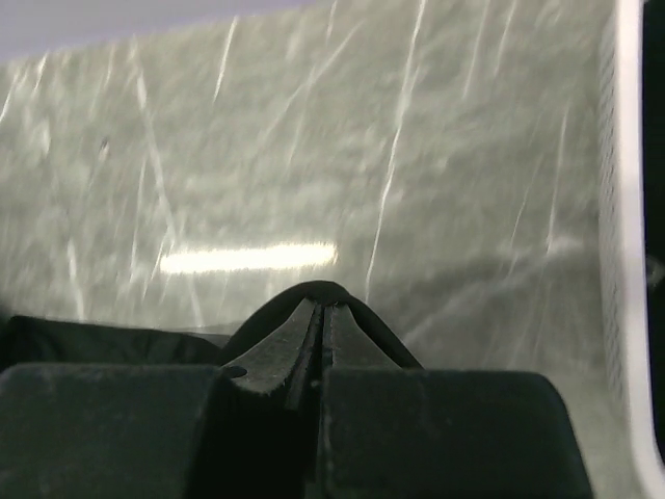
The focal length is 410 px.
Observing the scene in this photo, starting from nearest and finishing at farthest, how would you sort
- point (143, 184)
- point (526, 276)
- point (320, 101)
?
point (526, 276)
point (320, 101)
point (143, 184)

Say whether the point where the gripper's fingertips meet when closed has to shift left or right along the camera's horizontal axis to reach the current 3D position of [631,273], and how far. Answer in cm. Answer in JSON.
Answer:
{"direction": "right", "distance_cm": 14.3}

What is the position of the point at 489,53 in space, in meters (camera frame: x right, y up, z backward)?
(0.105, 0.137, -0.287)

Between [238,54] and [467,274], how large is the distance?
0.24 metres

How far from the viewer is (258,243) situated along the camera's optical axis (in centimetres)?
31.8

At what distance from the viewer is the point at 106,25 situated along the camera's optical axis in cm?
33.0

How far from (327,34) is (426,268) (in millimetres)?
191

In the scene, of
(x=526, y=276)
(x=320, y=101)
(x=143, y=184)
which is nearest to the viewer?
(x=526, y=276)

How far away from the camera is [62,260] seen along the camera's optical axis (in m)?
0.35

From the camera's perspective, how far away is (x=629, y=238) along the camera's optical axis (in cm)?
19.2

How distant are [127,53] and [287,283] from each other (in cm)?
23.6

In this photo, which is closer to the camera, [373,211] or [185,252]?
[373,211]

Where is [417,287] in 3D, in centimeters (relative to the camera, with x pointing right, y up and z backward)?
(5.5, -2.9, -29.6)

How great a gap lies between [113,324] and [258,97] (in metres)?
0.22

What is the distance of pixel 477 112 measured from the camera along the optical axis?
0.946 ft

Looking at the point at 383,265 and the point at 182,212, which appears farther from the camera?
the point at 182,212

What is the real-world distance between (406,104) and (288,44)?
0.342 feet

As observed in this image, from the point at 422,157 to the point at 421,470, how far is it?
0.28 metres

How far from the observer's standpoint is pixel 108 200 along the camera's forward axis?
342 mm

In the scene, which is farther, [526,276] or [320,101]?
[320,101]

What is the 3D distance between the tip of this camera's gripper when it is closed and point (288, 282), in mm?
168

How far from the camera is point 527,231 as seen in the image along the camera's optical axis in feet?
0.93

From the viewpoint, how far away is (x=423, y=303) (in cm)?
29.5

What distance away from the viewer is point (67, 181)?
1.147ft

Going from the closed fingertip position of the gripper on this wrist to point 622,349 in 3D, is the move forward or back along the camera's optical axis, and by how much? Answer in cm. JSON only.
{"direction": "forward", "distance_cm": 4.9}

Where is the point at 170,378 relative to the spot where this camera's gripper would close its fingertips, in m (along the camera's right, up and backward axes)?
(-0.009, 0.008, 0.115)

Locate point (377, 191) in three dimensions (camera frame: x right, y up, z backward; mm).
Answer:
(27, 41, -301)
